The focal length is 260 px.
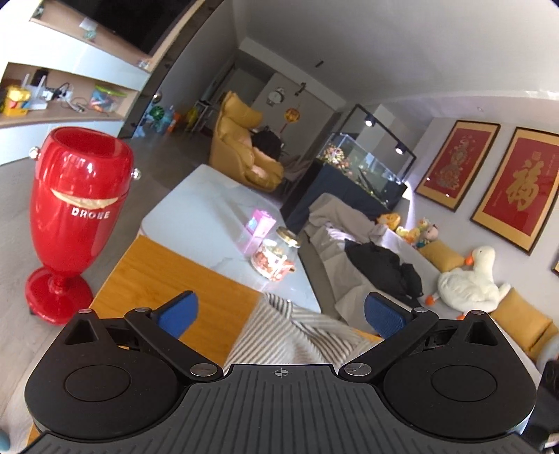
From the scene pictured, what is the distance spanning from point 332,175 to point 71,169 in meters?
2.276

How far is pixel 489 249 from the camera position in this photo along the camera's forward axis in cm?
139.8

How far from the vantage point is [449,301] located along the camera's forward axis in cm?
134.0

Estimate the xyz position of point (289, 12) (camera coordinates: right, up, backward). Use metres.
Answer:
(0.129, 3.211, -2.830)

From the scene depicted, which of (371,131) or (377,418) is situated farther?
(371,131)

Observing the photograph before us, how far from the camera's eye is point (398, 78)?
284.3 cm

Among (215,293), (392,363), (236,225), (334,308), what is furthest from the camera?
(334,308)

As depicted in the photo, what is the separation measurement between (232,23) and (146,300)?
4748mm

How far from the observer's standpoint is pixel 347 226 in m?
2.345

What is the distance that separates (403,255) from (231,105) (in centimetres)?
208.5

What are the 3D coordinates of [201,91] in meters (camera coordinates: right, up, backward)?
(-1.649, 2.915, -4.703)

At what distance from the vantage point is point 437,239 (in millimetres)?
2008

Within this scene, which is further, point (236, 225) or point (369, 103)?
point (369, 103)

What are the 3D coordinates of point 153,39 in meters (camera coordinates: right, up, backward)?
(-1.119, 1.698, -1.642)

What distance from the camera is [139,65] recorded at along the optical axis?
5.859 ft

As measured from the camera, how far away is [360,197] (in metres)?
2.552

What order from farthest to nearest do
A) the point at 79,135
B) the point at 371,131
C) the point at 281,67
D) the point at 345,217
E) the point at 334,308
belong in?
the point at 281,67
the point at 371,131
the point at 345,217
the point at 334,308
the point at 79,135

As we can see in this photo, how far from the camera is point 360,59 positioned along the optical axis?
3.119 meters

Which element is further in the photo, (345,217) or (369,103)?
(369,103)

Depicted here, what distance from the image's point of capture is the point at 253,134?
145.02 inches

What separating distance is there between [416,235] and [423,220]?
0.541 feet

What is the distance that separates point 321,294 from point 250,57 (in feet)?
18.295

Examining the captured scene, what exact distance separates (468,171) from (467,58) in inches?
43.24
